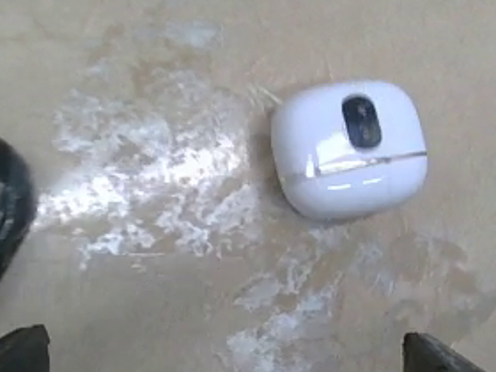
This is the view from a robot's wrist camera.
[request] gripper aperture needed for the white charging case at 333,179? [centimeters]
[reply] roughly 5.2 centimeters
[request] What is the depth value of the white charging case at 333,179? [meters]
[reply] Roughly 0.221 meters from the viewpoint.
